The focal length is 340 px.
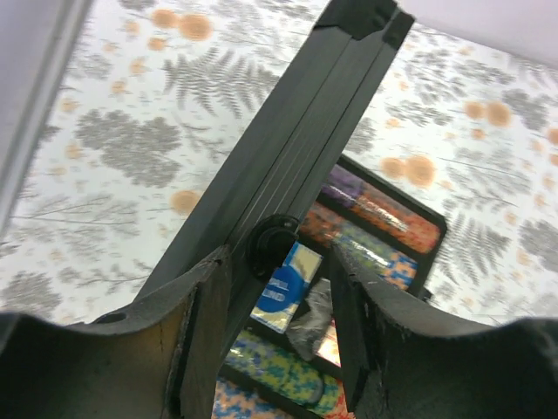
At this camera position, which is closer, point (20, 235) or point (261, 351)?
point (261, 351)

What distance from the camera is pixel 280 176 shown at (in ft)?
0.562

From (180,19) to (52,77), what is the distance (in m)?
0.177

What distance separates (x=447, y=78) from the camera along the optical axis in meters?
0.516

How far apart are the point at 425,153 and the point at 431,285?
0.608ft

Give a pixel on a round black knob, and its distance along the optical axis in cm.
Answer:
(275, 240), 16.1 cm

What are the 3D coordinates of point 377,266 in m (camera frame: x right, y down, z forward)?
(0.102, 0.061, 0.373)

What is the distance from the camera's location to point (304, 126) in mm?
176

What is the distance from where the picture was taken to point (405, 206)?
40.3 cm

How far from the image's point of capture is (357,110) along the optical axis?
0.184 metres

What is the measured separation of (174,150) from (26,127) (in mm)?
176

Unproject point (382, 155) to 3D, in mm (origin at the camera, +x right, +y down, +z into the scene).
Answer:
(136, -76, 473)

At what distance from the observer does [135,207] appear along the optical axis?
0.401 meters

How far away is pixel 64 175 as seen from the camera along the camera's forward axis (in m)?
0.392

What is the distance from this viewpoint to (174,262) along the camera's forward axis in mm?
165

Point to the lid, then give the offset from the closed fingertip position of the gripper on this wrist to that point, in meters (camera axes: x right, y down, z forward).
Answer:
(296, 148), offset (0.008, -0.051, 0.025)

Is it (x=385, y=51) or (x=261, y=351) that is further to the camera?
(x=261, y=351)

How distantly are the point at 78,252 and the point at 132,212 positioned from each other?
0.073 m
